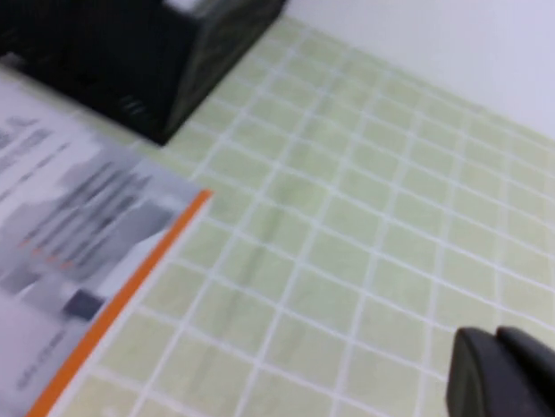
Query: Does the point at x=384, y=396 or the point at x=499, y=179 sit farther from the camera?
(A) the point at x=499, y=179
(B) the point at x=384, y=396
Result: (A) the point at x=499, y=179
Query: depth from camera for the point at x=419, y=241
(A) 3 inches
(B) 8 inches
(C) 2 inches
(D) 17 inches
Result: (D) 17 inches
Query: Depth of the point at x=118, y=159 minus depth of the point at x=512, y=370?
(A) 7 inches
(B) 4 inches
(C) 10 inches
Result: (C) 10 inches
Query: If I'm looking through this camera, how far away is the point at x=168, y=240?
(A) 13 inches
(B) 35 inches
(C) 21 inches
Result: (A) 13 inches
